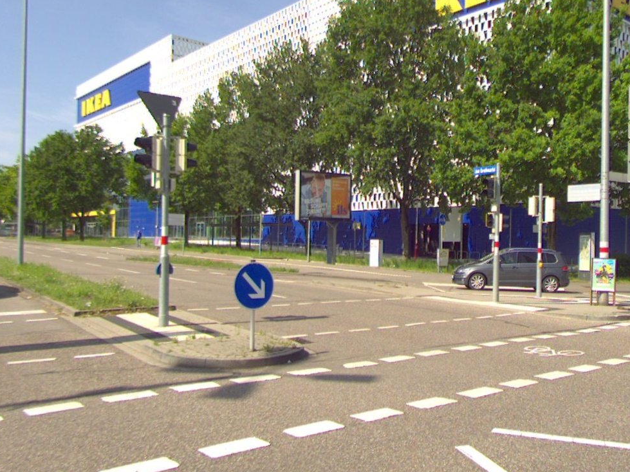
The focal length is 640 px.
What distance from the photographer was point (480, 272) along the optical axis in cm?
2379

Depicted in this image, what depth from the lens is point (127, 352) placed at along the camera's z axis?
348 inches

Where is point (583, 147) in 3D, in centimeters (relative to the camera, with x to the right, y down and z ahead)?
(1261, -401, 2907)

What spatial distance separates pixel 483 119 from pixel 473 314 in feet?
78.6

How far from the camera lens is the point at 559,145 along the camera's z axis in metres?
28.9

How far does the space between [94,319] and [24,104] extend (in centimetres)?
1454

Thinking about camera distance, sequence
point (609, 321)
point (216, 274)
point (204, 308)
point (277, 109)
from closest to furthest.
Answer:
1. point (609, 321)
2. point (204, 308)
3. point (216, 274)
4. point (277, 109)

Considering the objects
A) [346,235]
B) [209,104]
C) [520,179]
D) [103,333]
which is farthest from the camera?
[346,235]

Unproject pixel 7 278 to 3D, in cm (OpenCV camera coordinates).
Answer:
(-938, 124, 2043)

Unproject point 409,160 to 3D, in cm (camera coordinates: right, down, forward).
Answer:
(673, -513, 4460)

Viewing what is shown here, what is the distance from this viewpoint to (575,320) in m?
12.7

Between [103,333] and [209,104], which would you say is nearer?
[103,333]

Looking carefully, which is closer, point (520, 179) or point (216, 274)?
point (216, 274)

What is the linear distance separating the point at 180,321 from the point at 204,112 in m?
54.1

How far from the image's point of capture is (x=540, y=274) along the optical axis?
19.6 meters

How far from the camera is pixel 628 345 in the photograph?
30.7 feet

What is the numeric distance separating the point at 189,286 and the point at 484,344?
39.2ft

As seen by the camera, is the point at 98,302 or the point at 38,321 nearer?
the point at 38,321

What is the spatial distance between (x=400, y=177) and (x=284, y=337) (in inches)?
1166

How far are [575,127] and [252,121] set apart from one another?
27755 mm

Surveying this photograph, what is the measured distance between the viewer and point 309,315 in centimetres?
1290

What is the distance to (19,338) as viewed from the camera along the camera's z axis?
32.4 ft

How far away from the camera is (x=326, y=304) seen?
15.0m
